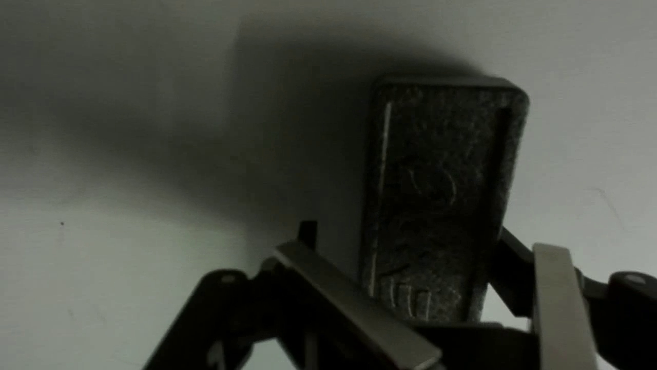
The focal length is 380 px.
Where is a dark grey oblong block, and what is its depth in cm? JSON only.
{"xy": [448, 121], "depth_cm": 12.1}
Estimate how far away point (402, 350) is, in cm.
7.5
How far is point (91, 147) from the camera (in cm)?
17.2
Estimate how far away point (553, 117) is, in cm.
14.2
